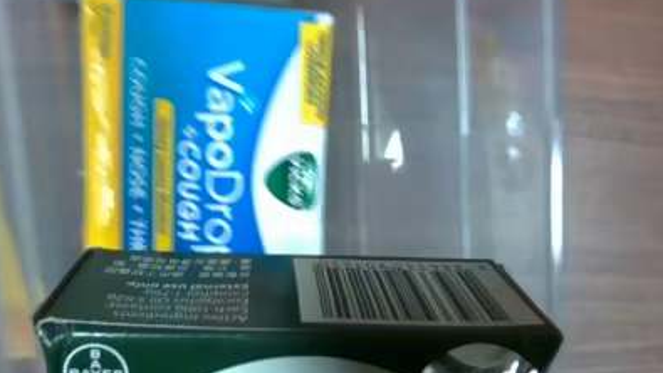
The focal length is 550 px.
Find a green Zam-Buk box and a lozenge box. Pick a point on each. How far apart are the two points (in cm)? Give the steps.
Green Zam-Buk box: pixel (244, 367), depth ≈ 6.2 cm
Lozenge box: pixel (207, 73), depth ≈ 16.6 cm
Offset in the image plane ≈ 7.1 cm
Depth offset = 16.6 − 6.2 = 10.4 cm
Distance = √(offset in the image plane² + depth offset²) = √(7.1² + 10.4²) = 12.6 cm
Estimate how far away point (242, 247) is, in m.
0.171
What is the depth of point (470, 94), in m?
0.233
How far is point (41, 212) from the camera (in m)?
0.195
